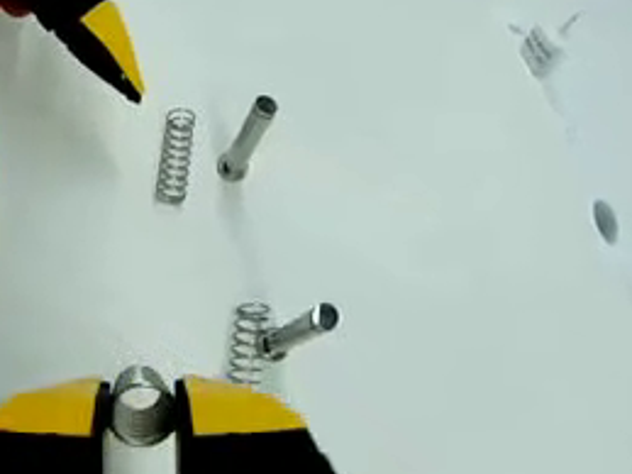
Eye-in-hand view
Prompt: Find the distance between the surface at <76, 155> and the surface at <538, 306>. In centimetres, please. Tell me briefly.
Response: Between the surface at <76, 155> and the surface at <538, 306>, the distance is 31.0 centimetres.

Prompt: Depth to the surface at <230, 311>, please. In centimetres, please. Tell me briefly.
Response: In camera coordinates, the surface at <230, 311> has a depth of 24.5 centimetres.

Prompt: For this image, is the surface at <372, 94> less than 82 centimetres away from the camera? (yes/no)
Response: Yes.

